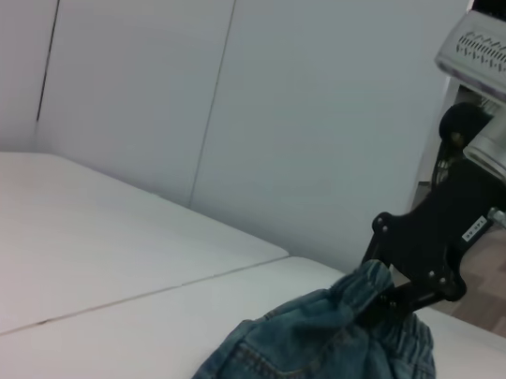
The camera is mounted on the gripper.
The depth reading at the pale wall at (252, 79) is 1.019 metres.
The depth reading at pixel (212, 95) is 1.057 metres.
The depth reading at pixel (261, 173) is 1.021 metres.
